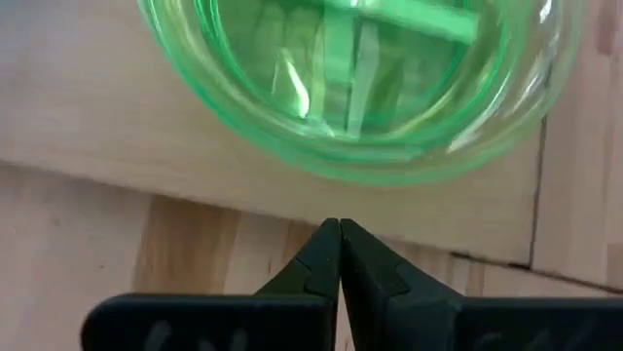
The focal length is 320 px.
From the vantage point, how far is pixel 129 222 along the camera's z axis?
0.506ft

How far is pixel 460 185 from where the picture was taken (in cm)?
13.9

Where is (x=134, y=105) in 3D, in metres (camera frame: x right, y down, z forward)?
(-0.069, -0.028, 0.120)

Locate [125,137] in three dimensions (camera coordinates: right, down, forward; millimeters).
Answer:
(-71, -15, 118)

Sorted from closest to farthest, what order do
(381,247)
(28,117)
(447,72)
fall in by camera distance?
1. (381,247)
2. (28,117)
3. (447,72)

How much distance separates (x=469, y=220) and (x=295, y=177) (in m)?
0.079

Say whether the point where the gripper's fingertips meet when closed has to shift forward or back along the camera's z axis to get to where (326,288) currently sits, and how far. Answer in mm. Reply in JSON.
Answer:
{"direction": "back", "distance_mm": 49}

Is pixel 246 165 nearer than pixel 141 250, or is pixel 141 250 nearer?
pixel 246 165

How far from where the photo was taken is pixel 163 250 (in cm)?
15.6

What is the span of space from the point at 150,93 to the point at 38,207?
8.6 centimetres

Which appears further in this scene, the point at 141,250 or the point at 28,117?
the point at 141,250

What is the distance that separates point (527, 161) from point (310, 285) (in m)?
0.136

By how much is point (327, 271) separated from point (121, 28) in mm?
123

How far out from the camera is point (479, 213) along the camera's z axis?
0.140 metres

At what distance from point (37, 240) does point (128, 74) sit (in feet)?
0.310

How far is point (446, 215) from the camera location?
0.137 m

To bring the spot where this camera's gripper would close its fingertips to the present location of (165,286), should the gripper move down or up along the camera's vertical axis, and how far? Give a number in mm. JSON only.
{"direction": "down", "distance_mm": 34}

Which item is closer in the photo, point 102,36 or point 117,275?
point 102,36

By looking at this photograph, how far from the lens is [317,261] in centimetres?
7.2

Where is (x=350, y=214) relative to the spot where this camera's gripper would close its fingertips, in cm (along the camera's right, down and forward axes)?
(0.5, -0.4, 2.1)

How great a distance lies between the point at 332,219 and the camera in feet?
0.342

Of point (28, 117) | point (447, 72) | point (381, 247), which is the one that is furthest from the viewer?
point (447, 72)

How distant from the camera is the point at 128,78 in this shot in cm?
12.1

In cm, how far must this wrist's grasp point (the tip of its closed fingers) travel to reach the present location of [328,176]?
2.8

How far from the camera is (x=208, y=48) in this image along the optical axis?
120mm

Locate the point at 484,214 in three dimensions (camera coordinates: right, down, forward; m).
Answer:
(0.076, 0.016, 0.140)

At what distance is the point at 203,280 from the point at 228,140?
7.7cm
